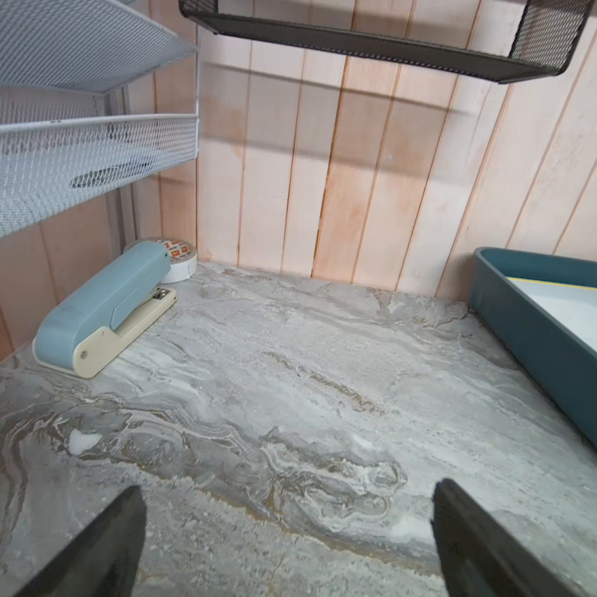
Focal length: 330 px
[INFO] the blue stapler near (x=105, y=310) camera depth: 285 mm
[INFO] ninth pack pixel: no ninth pack visible
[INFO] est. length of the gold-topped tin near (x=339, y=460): not in the image
